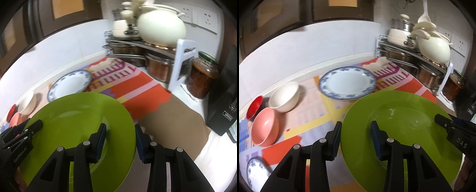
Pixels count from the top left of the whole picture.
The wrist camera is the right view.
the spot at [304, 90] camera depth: 31cm
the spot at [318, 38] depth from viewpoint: 28cm
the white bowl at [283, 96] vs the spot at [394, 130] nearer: the spot at [394, 130]
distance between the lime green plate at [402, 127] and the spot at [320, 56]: 38cm
